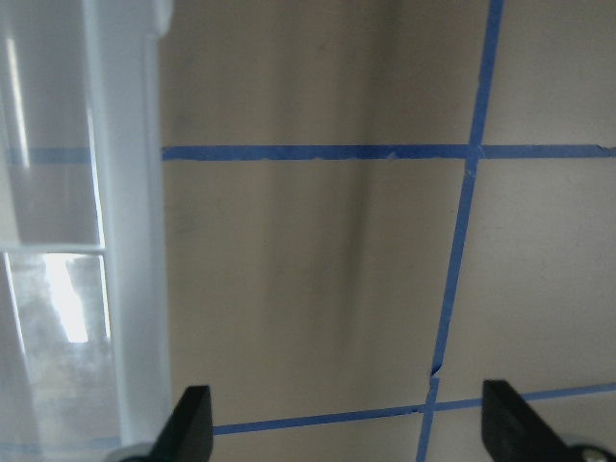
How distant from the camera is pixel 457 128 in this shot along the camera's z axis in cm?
31.7

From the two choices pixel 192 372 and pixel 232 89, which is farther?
pixel 192 372

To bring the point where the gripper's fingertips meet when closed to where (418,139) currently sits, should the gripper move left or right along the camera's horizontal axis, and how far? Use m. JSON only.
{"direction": "right", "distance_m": 0.064}

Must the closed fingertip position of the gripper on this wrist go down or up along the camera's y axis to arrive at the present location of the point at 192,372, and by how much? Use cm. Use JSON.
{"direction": "down", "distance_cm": 5.5}

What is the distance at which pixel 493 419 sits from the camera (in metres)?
0.14

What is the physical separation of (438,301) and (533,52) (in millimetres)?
198

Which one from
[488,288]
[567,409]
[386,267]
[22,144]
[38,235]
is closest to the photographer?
[22,144]

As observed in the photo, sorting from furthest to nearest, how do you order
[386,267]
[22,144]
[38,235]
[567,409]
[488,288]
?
[567,409]
[488,288]
[386,267]
[38,235]
[22,144]

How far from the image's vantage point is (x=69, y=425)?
359mm

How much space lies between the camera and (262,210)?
31.6 centimetres

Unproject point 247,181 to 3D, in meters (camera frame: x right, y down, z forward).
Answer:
(-0.043, -0.034, 0.307)

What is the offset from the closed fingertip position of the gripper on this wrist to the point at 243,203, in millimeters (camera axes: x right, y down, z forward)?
(-58, -77, 152)

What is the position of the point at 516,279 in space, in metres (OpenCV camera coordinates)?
(0.174, 0.041, 0.377)

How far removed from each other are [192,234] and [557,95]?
278 mm

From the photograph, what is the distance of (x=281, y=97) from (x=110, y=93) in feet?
0.34

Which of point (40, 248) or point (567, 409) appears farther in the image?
point (567, 409)

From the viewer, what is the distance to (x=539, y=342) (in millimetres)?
409

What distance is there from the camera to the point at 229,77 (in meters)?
0.28

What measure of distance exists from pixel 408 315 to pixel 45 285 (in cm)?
27.5

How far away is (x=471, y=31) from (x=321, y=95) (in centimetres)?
10.6

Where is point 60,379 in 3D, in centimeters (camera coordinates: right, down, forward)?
(-19.1, 11.4, 34.1)

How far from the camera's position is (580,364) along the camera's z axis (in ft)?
1.41

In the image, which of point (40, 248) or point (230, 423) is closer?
point (40, 248)

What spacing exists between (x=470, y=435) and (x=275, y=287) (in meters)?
0.26

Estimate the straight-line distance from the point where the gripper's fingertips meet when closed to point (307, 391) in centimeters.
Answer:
24.0

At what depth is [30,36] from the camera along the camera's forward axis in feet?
0.83

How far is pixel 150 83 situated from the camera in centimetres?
27.3
